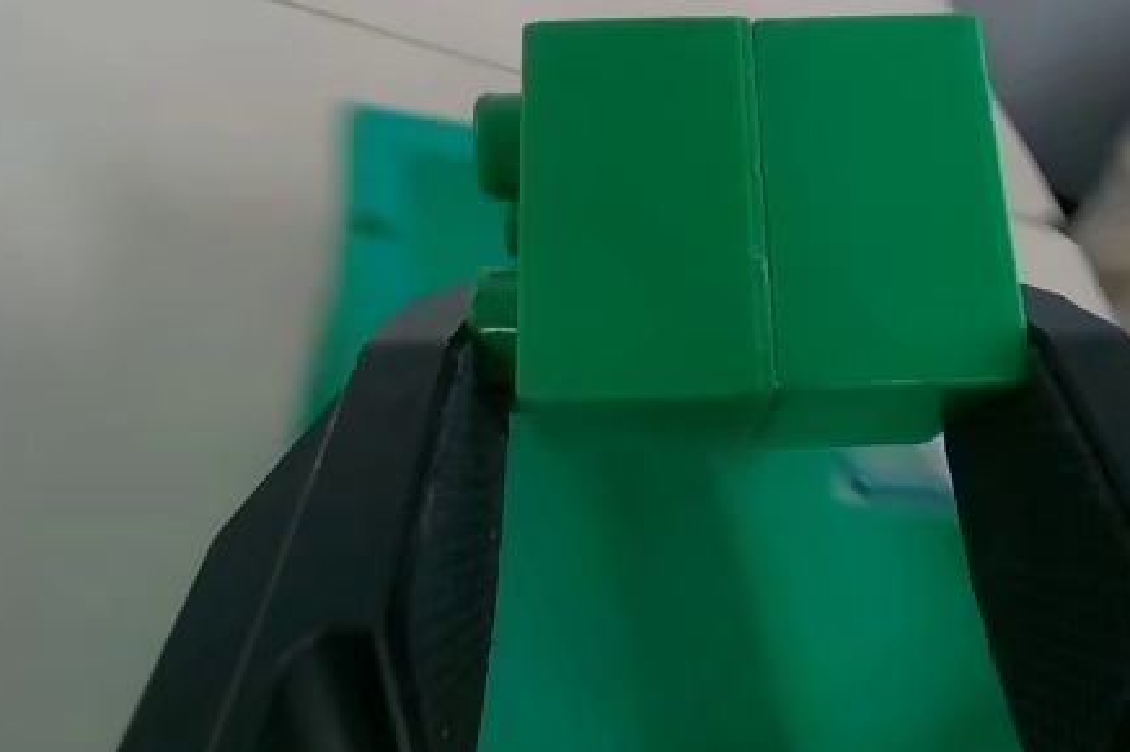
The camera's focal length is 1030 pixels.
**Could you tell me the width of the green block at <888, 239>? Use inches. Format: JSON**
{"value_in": 0.7}

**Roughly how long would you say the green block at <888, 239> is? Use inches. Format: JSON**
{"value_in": 1.4}

